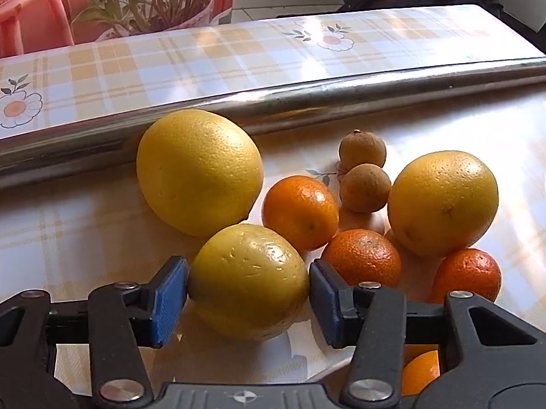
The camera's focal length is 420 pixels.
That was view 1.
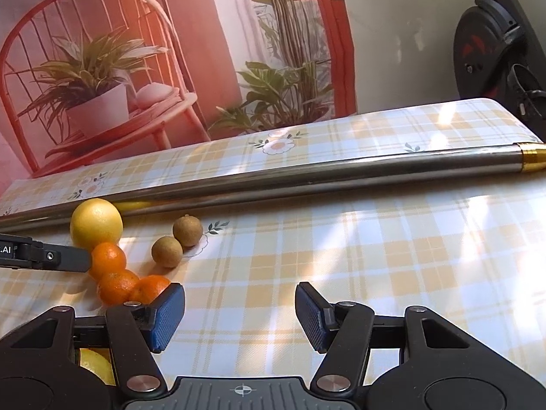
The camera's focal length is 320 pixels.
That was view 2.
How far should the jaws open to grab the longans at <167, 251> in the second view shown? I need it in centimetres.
2.8cm
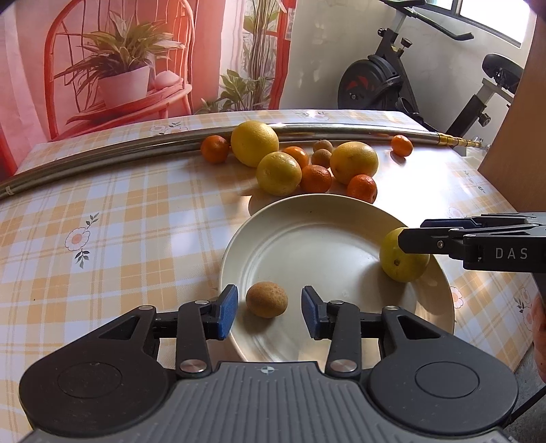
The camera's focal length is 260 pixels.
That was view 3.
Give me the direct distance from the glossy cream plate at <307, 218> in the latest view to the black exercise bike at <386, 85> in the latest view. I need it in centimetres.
Looks like 111.9cm.
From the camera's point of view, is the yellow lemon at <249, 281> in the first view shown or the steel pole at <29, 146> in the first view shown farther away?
Probably the steel pole.
